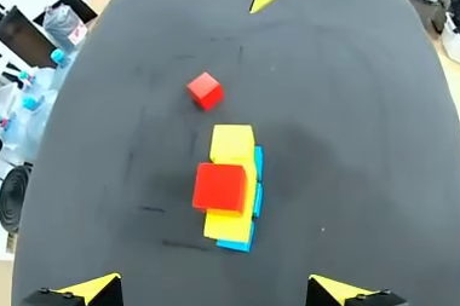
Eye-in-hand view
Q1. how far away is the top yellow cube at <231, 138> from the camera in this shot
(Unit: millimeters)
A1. About 201 mm

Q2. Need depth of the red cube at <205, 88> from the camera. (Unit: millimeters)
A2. About 293 mm

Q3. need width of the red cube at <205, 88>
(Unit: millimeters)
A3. About 36 mm

